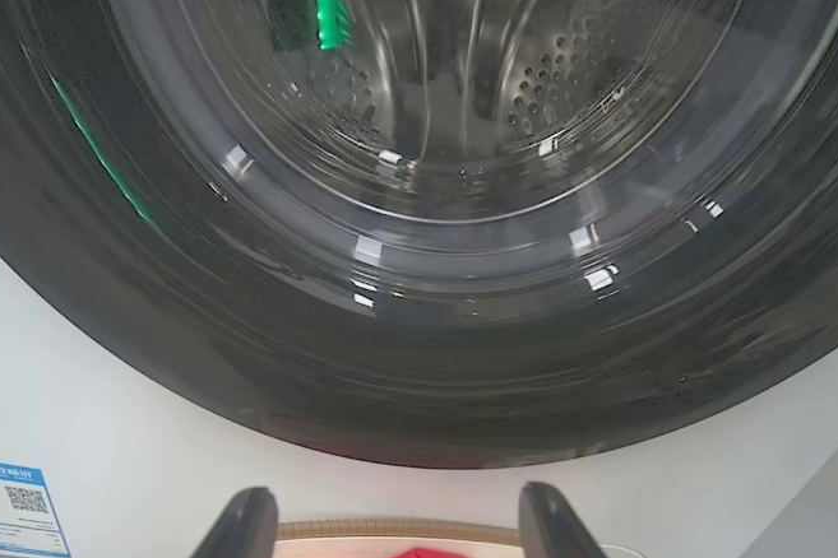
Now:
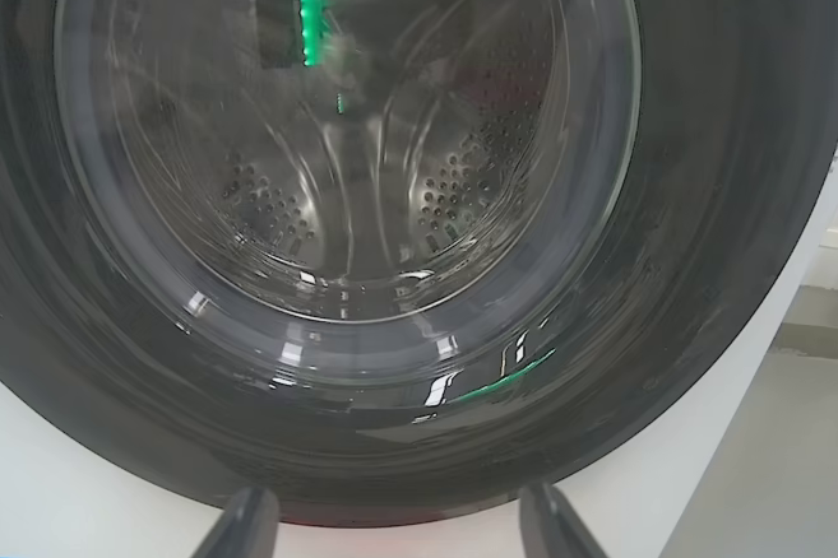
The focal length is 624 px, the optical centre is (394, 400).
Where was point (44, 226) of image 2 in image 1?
[46, 43]
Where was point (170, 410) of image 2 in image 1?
[196, 308]
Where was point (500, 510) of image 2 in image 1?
[585, 462]
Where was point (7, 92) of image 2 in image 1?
out of view
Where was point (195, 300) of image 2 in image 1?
[238, 170]
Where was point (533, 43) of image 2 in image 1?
out of view
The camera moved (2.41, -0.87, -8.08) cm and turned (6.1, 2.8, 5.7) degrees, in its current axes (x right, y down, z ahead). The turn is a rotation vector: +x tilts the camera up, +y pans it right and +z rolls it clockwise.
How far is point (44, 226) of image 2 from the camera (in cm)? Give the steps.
In image 1: (46, 43)
Lens distortion: too large to triangulate
Depth by eye ≈ 33.4 cm
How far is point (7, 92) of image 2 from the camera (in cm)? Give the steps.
In image 1: out of view, so can't triangulate
Depth by eye ≈ 30.3 cm
